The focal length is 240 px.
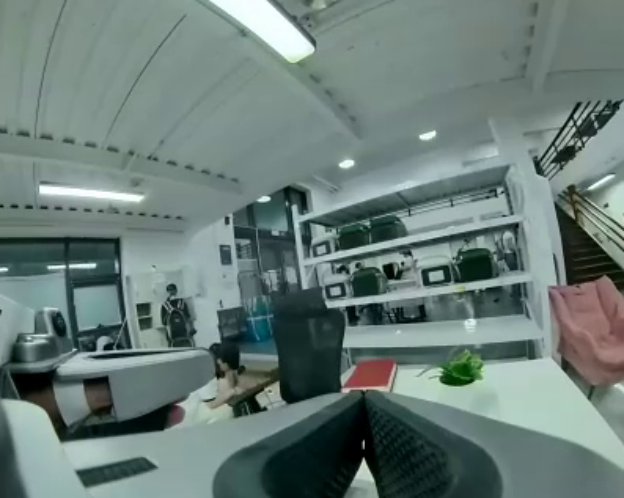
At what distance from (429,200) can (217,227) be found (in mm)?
4616

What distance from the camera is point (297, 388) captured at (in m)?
1.315

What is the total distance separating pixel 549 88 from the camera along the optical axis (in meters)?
1.401

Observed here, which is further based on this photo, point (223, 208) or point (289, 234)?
point (289, 234)

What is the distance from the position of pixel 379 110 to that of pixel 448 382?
2648 mm

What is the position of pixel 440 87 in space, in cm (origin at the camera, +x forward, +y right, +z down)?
(193.3, 119.4, -167.9)

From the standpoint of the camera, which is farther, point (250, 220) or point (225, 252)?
point (250, 220)

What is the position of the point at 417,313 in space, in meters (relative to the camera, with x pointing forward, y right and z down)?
(3.709, 1.802, 1.113)

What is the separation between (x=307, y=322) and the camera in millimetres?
1402

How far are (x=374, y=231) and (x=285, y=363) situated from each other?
1.266 meters

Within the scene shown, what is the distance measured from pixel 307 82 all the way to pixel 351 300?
1.859 m

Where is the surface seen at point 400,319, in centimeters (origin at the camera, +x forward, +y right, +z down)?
(387.5, 154.2, 126.0)

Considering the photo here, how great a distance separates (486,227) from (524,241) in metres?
0.600

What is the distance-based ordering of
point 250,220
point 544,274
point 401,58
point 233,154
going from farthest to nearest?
1. point 250,220
2. point 233,154
3. point 401,58
4. point 544,274

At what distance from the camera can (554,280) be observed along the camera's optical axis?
4.267ft

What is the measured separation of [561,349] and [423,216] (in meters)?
6.739

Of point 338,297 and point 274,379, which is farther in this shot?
point 274,379

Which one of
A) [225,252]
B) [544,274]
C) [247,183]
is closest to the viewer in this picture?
[544,274]

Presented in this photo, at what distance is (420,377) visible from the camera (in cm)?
76.4

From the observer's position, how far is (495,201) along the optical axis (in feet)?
20.016

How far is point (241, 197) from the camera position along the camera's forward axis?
12.261ft

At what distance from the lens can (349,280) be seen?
217.4 cm

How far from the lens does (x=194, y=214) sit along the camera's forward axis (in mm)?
4388
